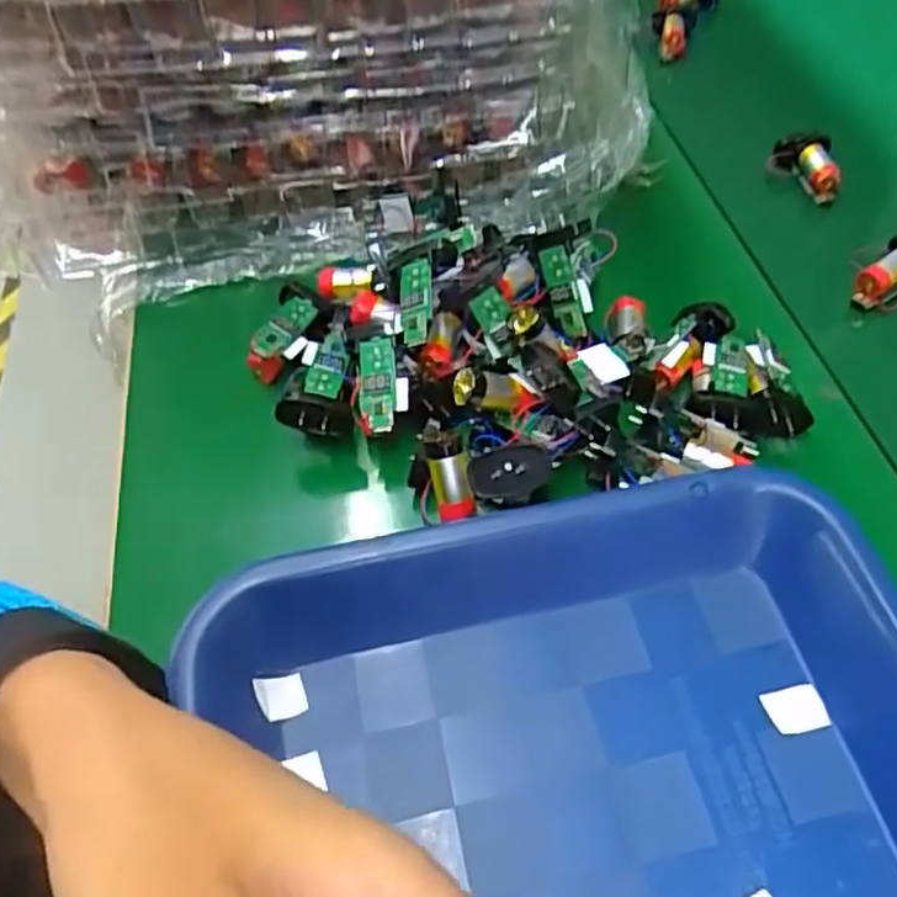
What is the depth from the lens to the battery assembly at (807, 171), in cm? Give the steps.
Opposite edges: (776, 141), (840, 189)
Physical size across the view ≈ 4.9 cm
Size in pixels = √((840 - 776)² + (189 - 141)²) = 80 px
Focal length ≈ 790 px
Distance = focal length · physical size / size in pixels = 790 · 4.9 / 80 = 48.4 cm
